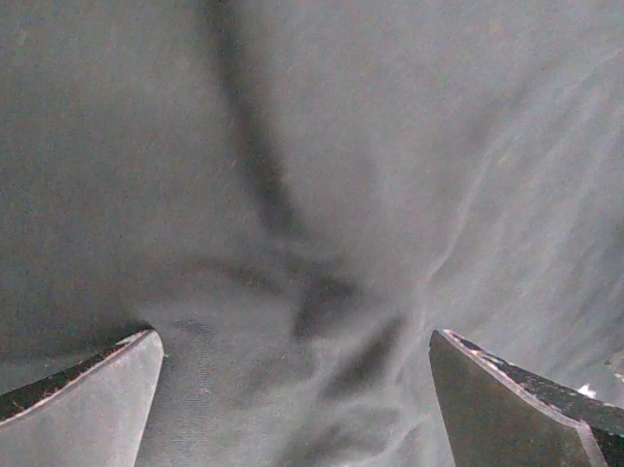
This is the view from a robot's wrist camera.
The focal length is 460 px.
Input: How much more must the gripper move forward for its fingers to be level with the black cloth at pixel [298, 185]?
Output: 4.6 centimeters.
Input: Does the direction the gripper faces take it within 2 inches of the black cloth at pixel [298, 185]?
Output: Yes.
